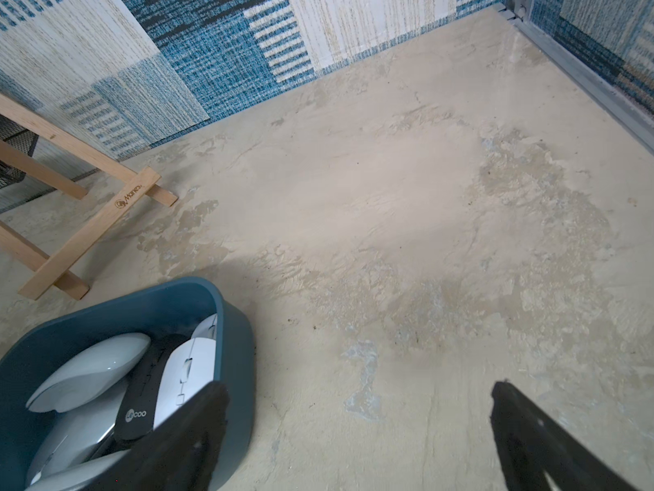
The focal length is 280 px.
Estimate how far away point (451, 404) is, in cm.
21.1
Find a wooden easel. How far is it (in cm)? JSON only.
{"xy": [49, 266], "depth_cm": 32.8}
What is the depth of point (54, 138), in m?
0.32
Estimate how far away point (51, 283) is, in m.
0.33
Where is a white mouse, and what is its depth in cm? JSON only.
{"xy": [98, 367], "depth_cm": 25.7}
